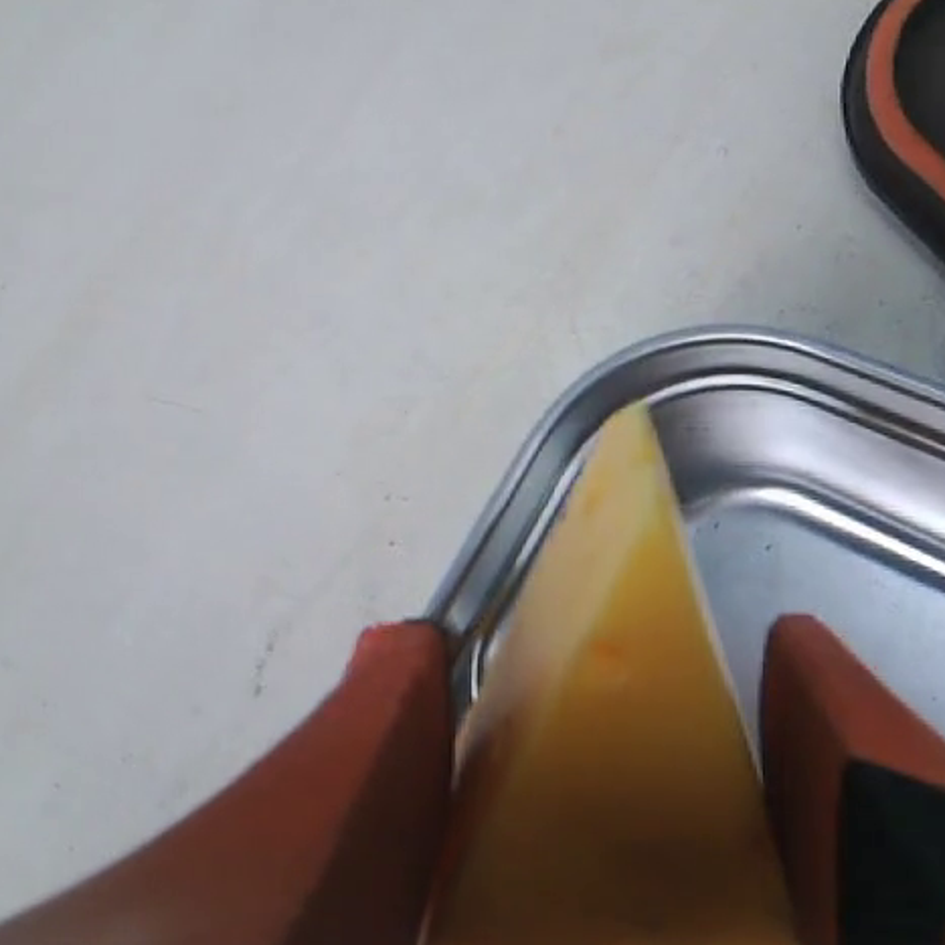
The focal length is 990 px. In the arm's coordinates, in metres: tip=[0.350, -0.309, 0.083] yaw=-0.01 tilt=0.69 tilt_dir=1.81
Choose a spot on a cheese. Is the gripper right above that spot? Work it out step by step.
Cheese: at (618, 699)
Going straight down, the gripper lands at: (692, 716)
Offset right in the picture ≈ 0.005 m, ignoring height (the point only appears left of the landing spot because of the viewpoint)
Offset up in the picture ≈ -0.002 m
Picture right, in the arm's axes = (cos(yaw), sin(yaw)) = (cos(-0.01), sin(-0.01)) = (1.000, -0.010)
Picture up, in the arm's axes = (-sin(yaw), cos(yaw)) = (0.010, 1.000)
Move = offset right * picture right + offset up * picture up = 0.005 * (1.000, -0.010) + (-0.002) * (0.010, 1.000) = (0.005, -0.002) m
New position = tip + move = (0.350, -0.309) + (0.005, -0.002) = (0.355, -0.311) m
Distance to move = sqrt(0.005^2 + (-0.002)^2) = 0.005 m
Lined up (within 0.02 m)? 0.005 < 0.02, so yes
